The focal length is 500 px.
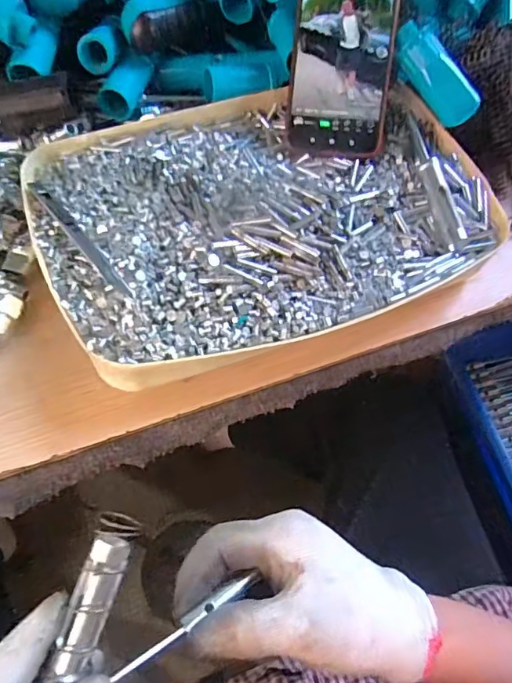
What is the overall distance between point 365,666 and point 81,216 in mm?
328

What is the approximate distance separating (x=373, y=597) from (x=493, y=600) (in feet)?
0.773

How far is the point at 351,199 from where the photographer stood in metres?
0.394

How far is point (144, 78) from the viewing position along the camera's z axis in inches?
17.45

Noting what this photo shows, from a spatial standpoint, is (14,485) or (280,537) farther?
(14,485)

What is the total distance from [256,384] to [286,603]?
0.500 feet

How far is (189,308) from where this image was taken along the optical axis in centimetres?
32.0

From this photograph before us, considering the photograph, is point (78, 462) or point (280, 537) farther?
point (78, 462)

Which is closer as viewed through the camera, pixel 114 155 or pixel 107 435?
pixel 107 435

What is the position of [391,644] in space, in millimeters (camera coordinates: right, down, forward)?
(66, 147, 239)

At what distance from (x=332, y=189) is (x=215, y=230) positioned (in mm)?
110

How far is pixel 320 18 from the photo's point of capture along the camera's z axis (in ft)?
1.306

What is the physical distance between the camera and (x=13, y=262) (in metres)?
0.379

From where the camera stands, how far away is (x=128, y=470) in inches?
34.63

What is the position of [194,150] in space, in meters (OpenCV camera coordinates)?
(-0.050, -0.154, 0.410)

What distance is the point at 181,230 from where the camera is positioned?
1.134ft

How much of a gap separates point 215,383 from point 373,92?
0.261 meters

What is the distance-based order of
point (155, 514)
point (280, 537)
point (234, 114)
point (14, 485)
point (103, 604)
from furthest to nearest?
1. point (155, 514)
2. point (234, 114)
3. point (14, 485)
4. point (280, 537)
5. point (103, 604)

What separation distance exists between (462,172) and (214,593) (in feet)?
1.181

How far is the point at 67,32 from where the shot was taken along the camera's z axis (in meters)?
0.433

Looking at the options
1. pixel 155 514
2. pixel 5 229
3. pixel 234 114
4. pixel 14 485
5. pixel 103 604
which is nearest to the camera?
pixel 103 604

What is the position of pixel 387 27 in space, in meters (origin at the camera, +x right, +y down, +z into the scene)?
(0.102, -0.243, 0.397)

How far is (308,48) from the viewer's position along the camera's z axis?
1.320 ft
